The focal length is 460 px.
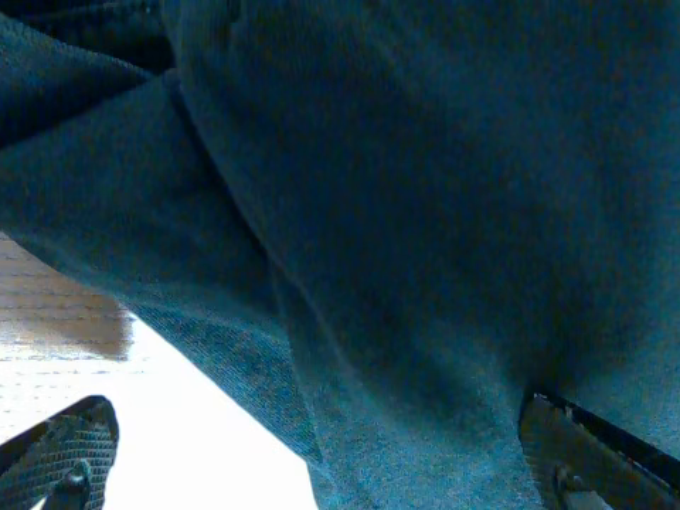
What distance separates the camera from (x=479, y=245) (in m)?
0.093

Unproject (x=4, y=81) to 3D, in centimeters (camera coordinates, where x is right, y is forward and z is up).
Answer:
(-5.6, 7.3, 2.9)

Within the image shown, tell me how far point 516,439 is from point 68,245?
0.103 m

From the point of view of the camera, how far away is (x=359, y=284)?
93 mm

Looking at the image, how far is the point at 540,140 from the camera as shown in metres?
0.090

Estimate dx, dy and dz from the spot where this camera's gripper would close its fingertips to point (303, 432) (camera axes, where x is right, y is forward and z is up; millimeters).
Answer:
(-4, 15, -9)

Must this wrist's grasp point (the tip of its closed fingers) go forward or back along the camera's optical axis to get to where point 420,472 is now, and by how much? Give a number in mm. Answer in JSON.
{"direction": "forward", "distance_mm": 18}

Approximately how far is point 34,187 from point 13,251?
2.5 cm

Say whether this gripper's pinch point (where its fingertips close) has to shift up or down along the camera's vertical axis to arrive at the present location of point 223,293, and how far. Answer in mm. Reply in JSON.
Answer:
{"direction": "up", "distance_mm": 26}

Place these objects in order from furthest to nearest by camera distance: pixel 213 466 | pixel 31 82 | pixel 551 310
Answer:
1. pixel 213 466
2. pixel 551 310
3. pixel 31 82

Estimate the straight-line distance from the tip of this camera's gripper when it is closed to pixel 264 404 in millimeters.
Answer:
17

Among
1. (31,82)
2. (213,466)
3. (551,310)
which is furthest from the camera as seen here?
(213,466)

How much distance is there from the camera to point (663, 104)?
0.090m

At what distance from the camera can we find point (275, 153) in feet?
0.282

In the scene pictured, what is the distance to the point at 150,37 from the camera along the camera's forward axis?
83 millimetres

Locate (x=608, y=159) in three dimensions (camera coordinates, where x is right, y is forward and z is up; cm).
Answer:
(5.3, 9.2, 1.9)

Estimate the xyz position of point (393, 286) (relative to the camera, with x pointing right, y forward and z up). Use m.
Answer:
(0.011, 0.094, -0.007)

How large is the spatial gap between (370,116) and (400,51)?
0.012 metres

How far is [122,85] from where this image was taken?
0.082 m

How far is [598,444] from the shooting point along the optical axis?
0.243 feet

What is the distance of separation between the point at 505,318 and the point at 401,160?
3.9 cm

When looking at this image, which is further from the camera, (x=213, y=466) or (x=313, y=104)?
(x=213, y=466)

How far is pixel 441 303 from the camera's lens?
3.78 inches

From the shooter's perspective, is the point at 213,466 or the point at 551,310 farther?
the point at 213,466

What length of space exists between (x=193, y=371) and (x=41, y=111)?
0.066m

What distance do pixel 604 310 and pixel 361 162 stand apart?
0.060 meters

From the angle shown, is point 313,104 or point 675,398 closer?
point 313,104
